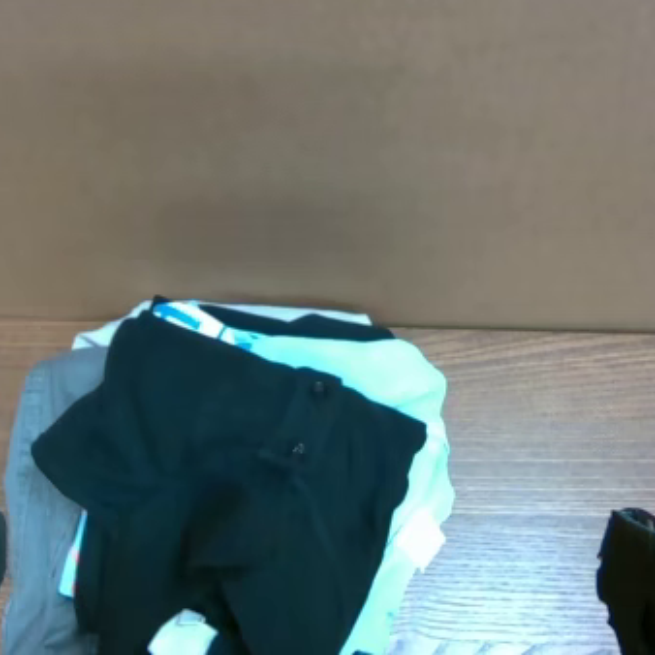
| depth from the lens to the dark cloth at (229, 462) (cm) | 34.3 |
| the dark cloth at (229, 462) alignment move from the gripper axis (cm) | left 4.1, then down 15.4 |
